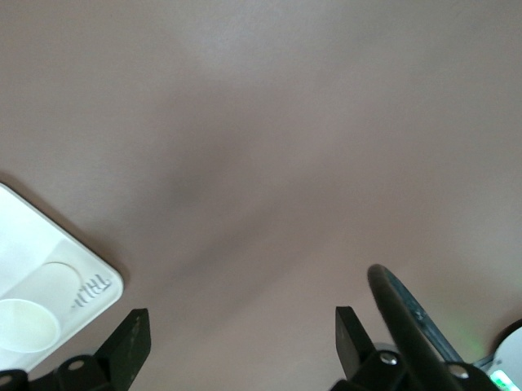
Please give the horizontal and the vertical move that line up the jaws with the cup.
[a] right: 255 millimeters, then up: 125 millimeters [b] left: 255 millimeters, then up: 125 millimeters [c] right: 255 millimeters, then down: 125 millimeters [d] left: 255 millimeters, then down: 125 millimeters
[d]
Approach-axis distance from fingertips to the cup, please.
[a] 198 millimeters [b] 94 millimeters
[a]
